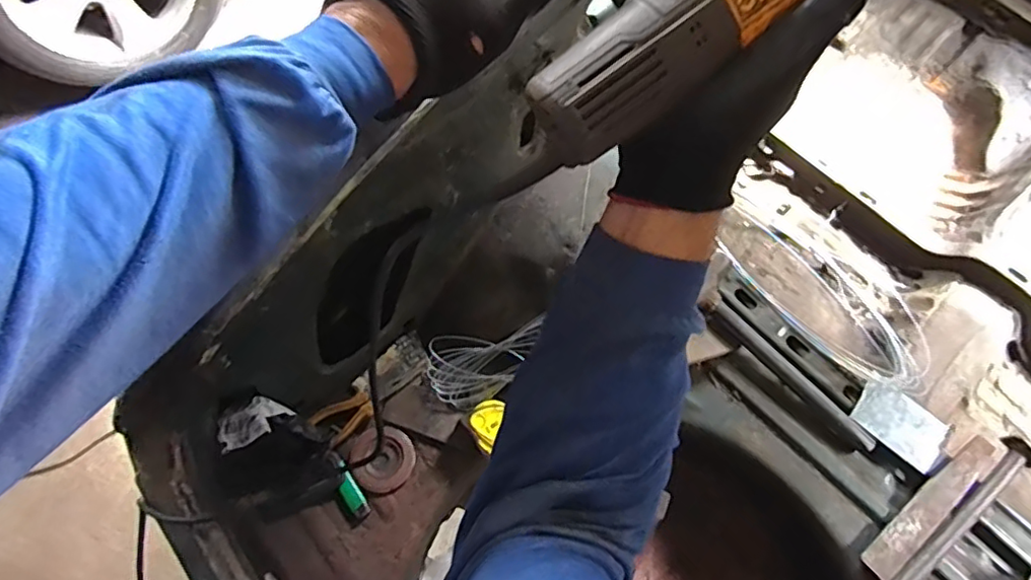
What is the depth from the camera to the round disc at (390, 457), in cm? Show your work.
Edge pixels: (385, 426), (384, 495)
True size across the line of sight ≈ 9.2 cm
Size in pixels = √((385 - 384)² + (495 - 426)²) = 69 px
Focal length ≈ 600 px
Depth = focal length × true size / size in pixels = 600 × 9.2 / 69 = 80.0 cm
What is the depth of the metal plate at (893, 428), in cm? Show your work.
Edge pixels: (859, 397), (941, 459)
True size across the line of sight ≈ 14.2 cm
Size in pixels = √((941 - 859)² + (459 - 397)²) = 103 px
Depth = focal length × true size / size in pixels = 600 × 14.2 / 103 = 82.7 cm
